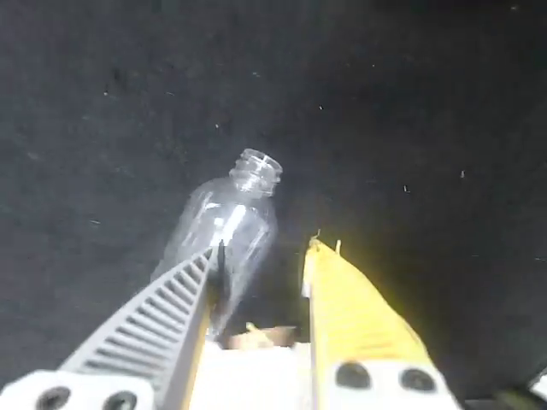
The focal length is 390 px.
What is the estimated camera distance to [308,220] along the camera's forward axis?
20.4 centimetres

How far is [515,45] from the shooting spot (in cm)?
17.4

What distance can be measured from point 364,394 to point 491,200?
0.542ft

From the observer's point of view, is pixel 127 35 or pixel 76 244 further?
pixel 76 244

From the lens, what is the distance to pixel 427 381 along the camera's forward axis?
0.248 feet

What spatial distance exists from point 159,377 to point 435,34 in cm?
17.3

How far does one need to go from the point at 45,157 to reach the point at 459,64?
20.1 centimetres

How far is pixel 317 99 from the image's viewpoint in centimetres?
18.2

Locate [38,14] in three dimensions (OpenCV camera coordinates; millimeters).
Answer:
(-99, -81, 170)

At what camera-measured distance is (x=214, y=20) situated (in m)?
0.17

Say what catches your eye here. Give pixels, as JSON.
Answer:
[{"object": "uncapped bottle", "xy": [226, 225]}]

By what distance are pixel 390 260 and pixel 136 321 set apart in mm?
155

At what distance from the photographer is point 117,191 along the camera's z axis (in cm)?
19.8

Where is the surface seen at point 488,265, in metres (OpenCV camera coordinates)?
(0.123, 0.036, 0.213)

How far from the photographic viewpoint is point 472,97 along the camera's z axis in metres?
0.18

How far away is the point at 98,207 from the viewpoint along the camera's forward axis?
7.91 inches

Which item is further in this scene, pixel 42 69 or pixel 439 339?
pixel 439 339
